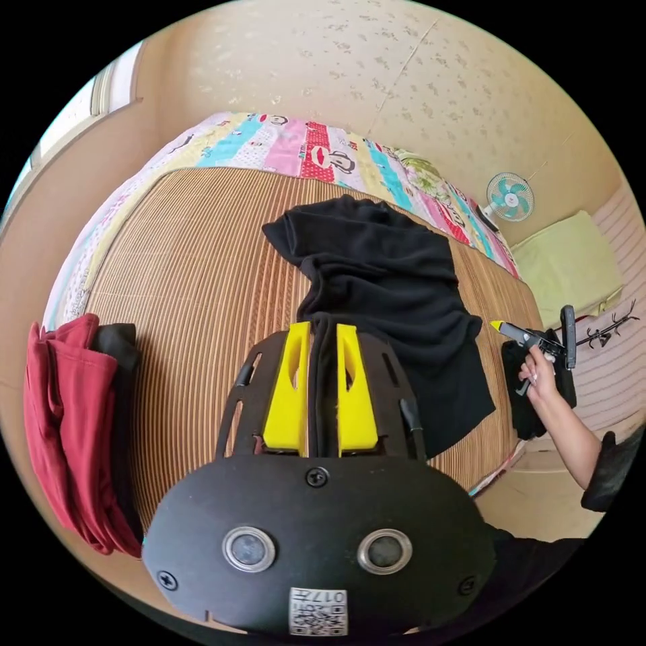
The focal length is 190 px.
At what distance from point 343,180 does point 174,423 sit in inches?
29.10

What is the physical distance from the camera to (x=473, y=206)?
0.961m

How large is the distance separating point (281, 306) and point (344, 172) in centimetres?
56.8

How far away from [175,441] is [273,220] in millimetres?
441

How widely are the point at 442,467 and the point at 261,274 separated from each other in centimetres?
51.9

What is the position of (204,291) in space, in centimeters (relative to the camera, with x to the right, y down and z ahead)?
(-19.8, -6.1, 27.3)

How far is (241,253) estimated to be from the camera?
1.027 ft

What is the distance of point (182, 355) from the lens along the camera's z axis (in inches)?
9.25

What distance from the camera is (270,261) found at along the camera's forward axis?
0.326m

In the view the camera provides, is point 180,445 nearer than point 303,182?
Yes

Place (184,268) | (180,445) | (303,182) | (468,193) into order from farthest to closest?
(468,193)
(303,182)
(184,268)
(180,445)

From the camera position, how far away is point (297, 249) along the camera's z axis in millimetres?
328

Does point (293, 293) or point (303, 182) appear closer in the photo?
point (293, 293)

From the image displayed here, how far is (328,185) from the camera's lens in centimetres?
46.3

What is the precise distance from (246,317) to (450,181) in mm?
1645

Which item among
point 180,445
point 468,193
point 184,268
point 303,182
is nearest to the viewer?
point 180,445

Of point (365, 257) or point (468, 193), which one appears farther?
point (468, 193)

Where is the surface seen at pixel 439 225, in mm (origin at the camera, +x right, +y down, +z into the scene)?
(466, -419, 623)

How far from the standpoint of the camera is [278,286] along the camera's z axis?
31.6 centimetres

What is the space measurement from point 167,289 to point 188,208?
0.212m

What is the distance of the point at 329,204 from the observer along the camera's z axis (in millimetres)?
404

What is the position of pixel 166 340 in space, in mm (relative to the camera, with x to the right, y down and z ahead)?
(-245, 17, 232)

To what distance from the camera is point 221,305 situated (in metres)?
0.277
